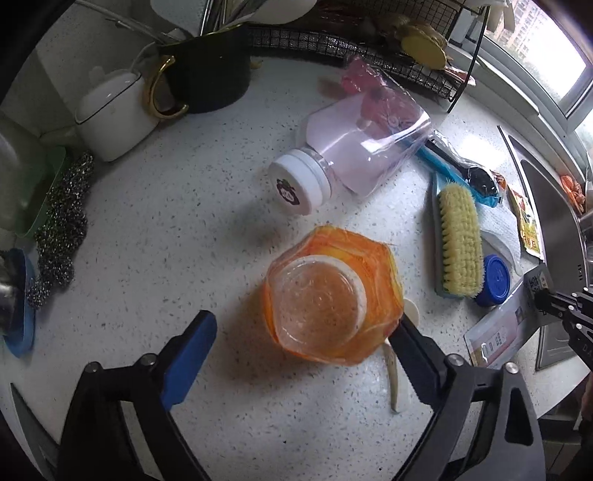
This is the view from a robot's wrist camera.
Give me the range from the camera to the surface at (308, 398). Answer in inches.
4.5

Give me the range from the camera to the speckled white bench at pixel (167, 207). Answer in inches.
5.7

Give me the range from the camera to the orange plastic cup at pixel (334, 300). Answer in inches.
3.2

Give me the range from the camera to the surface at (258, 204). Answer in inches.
6.0

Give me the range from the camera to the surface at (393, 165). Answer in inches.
5.1

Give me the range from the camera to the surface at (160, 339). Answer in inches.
4.6

